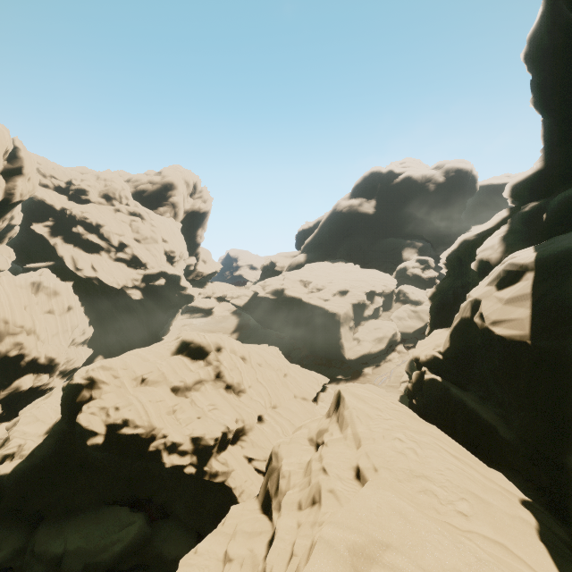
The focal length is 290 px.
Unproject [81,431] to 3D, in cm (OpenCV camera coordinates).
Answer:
(-1215, 864, 1702)

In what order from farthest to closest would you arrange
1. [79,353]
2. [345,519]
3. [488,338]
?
[79,353] > [488,338] > [345,519]

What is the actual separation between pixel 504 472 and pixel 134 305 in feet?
185

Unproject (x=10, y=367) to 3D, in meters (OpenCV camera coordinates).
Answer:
(-33.35, 9.89, 34.59)

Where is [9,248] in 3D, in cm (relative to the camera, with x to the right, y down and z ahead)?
(-4670, -626, 4828)

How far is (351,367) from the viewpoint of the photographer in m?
44.8

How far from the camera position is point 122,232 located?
190 ft

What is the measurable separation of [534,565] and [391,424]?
5.16 m

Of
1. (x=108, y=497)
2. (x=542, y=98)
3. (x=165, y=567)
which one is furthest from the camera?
(x=542, y=98)

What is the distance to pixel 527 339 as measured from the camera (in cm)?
1270

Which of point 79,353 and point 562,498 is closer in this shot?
point 562,498

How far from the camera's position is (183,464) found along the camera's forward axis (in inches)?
688

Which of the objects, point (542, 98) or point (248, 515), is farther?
point (542, 98)

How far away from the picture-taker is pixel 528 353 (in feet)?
41.0

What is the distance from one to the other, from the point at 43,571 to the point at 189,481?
27.7 feet

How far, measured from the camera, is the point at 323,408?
31.8 m

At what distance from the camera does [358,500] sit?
280 inches

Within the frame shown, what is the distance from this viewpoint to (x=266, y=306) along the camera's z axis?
60.1m

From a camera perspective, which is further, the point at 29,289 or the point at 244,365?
the point at 29,289

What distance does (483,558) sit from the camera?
6.01m

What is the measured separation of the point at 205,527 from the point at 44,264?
5194 centimetres

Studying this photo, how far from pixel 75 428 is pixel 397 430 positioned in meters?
18.2

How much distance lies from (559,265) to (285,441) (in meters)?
15.9
